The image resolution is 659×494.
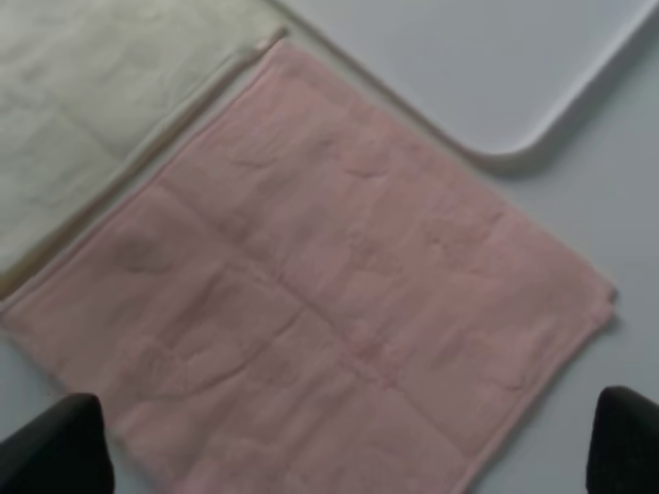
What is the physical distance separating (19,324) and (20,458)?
0.882 ft

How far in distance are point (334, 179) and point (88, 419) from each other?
26.0cm

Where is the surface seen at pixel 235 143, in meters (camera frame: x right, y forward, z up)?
(-0.055, 0.359, 0.060)

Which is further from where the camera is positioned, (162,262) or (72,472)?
(162,262)

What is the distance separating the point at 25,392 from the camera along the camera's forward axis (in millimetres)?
327

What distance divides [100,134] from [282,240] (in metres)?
0.120

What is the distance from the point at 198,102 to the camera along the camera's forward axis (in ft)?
1.193

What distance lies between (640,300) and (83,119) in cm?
32.5

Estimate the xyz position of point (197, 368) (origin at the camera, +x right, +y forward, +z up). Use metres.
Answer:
(-0.070, 0.328, -0.063)

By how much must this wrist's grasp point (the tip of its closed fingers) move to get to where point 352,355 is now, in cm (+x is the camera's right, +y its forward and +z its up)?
(0.8, 21.2, -2.7)

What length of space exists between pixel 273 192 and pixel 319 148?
37 mm

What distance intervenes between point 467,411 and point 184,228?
180 mm

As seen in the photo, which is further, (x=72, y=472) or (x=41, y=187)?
(x=41, y=187)

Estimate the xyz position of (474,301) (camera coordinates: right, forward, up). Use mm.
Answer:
(77, 340, -28)

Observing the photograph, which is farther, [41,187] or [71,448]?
[41,187]

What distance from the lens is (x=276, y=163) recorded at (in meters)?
0.357

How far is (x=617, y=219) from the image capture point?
35.4cm

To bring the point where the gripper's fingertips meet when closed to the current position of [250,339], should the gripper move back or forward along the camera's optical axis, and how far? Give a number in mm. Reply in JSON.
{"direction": "forward", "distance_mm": 212}

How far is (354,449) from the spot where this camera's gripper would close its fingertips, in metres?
0.215

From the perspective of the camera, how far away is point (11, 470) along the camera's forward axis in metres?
0.089

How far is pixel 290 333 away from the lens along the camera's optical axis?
0.334m

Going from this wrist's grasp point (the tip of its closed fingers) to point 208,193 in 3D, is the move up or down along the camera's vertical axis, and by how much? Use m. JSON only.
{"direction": "up", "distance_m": 0.060}

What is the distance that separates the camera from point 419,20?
38.3 cm

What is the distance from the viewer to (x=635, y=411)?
0.104 m

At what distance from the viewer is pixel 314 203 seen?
35.2 cm
